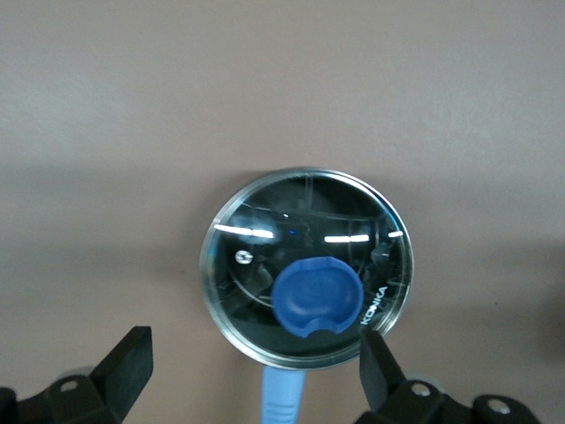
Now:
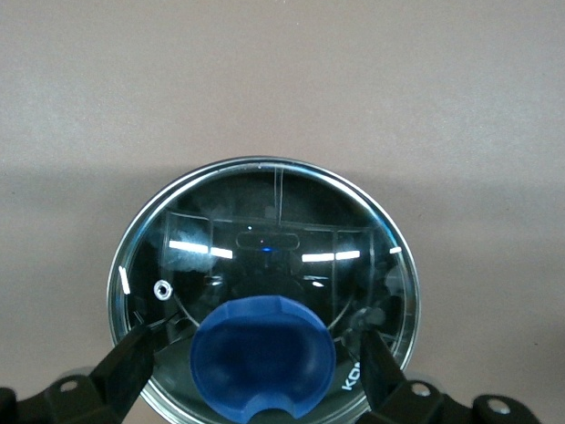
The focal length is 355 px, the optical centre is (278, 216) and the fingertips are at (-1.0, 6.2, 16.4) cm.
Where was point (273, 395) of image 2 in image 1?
[323, 320]
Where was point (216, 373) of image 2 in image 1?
[288, 305]
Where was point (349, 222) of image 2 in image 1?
[359, 212]
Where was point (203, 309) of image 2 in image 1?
[272, 269]
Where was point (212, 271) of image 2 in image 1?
[277, 246]
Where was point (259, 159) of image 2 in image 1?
[299, 169]
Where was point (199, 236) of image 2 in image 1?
[266, 221]
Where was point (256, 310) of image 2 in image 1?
[315, 265]
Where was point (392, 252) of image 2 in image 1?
[392, 235]
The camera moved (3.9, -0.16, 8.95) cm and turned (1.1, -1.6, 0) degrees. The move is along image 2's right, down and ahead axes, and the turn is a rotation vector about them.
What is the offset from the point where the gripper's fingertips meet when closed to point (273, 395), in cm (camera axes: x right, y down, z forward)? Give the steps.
In image 1: (323, 320)
Lens distortion: small
Corrected for the turn = (323, 320) rotated by (-1.1, 1.6, 0) degrees = (333, 328)
Disparity in y = 328 - 395 = -67 px
Pixels from centre = 328 - 216 = 112 px
Depth = (focal length * move down - pixels from centre * move ahead) / disparity = (355 * (-0.16) - 112 * 8.95) / (-67) = (-56.8 - 1002.4) / (-67) = -1059.2 / (-67) = 15.8 cm
Right of the camera = (x - centre x) * depth / focal length = (273 - 278) * 15.8 / 355 = -0.2 cm
Down from the camera = (y - centre y) * depth / focal length = (395 - 216) * 15.8 / 355 = 8.0 cm
Offset = (right, down, depth) - fingertips = (-0.2, 8.0, 15.8) - (-1.0, 6.2, 16.4) = (0.8, 1.8, -0.6) cm
Between the fingers? maybe
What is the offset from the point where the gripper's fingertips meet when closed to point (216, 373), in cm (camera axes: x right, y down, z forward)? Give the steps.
In image 1: (288, 305)
Lens distortion: small
Corrected for the turn = (288, 305) rotated by (-1.1, 1.6, 0) degrees = (298, 312)
Disparity in x = 298 - 216 = 82 px
Pixels from centre = 298 - 278 = 20 px
Depth = (focal length * move right - pixels from centre * move ahead) / disparity = (355 * 3.9 - 20 * 8.95) / 82 = (1384.5 - 179) / 82 = 1205.5 / 82 = 14.7 cm
Right of the camera = (x - centre x) * depth / focal length = (216 - 278) * 14.7 / 355 = -2.6 cm
Down from the camera = (y - centre y) * depth / focal length = (373 - 216) * 14.7 / 355 = 6.5 cm
Offset = (right, down, depth) - fingertips = (-2.6, 6.5, 14.7) - (-1.0, 6.2, 16.4) = (-1.6, 0.3, -1.7) cm
Between the fingers? yes
